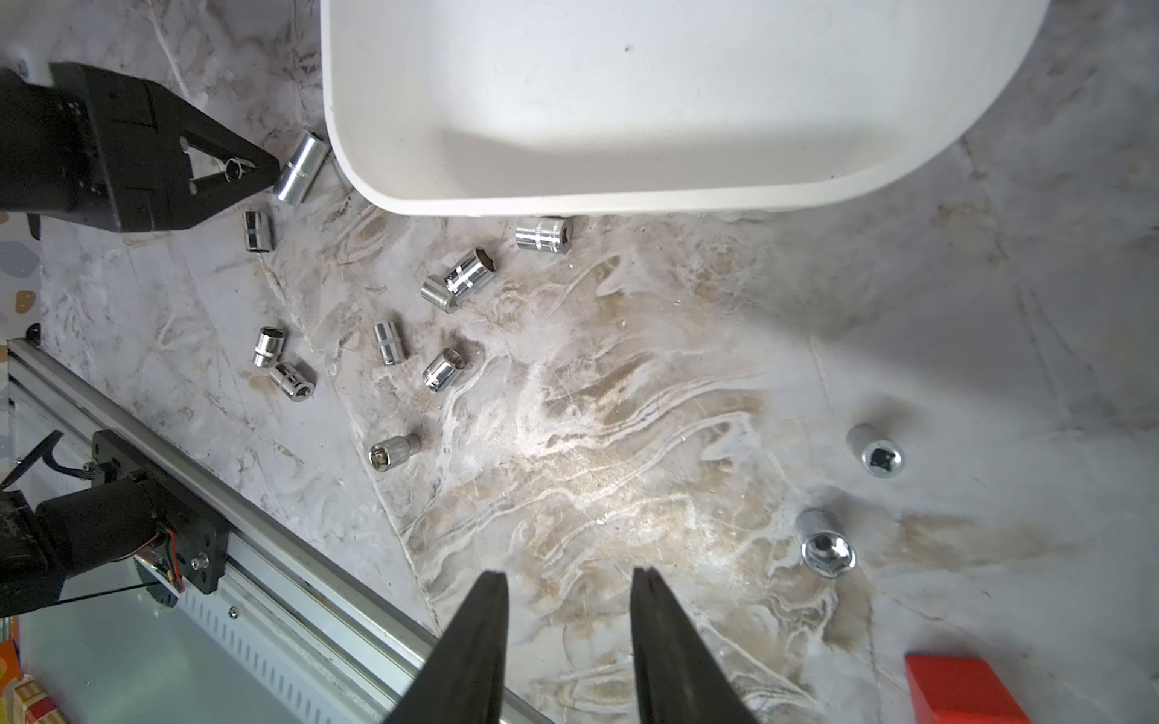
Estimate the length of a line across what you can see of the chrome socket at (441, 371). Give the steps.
True span ≈ 2.6 cm
Opposite edges: (427, 387), (458, 353)
Apparent span = √((458 − 427)² + (387 − 353)²) = 46 px
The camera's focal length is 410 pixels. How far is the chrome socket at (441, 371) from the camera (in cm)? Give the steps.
Distance = focal length × true span / apparent span = 410 × 2.6 / 46 = 23.2 cm
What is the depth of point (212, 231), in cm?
32.1
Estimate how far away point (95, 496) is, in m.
0.346
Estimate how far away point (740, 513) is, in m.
0.198
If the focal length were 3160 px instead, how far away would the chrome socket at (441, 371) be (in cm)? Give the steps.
Distance = focal length × true span / apparent span = 3160 × 2.6 / 46 = 178.6 cm
